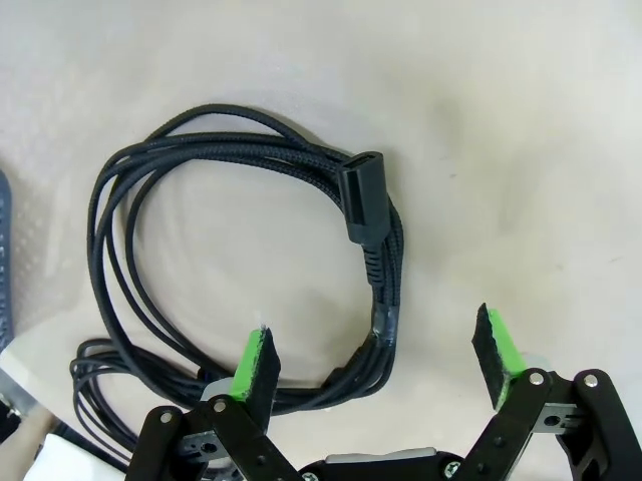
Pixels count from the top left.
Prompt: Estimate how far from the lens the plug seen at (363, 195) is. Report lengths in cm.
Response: 12.1 cm.

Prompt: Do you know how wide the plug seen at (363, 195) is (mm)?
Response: 16 mm.

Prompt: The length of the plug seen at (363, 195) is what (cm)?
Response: 3.4 cm.

